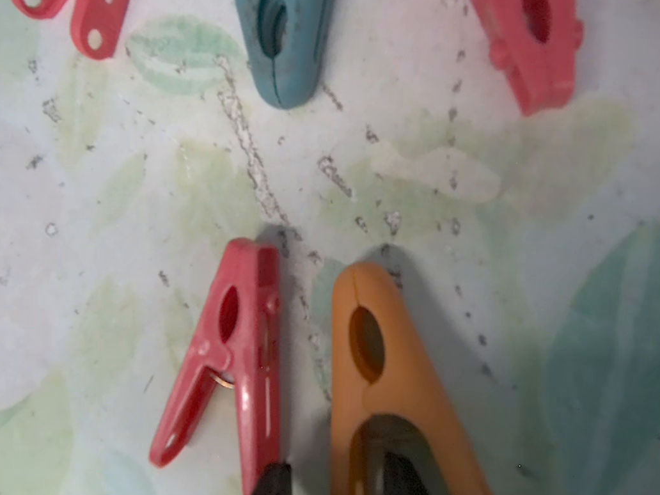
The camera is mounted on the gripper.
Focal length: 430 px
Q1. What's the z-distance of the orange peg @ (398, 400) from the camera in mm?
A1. The estimated depth of the orange peg @ (398, 400) from the camera is 83 mm.

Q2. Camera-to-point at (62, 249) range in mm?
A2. From the look of it, the point at (62, 249) is 125 mm from the camera.

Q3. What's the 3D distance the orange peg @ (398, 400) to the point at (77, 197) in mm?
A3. Between the orange peg @ (398, 400) and the point at (77, 197), the distance is 103 mm.

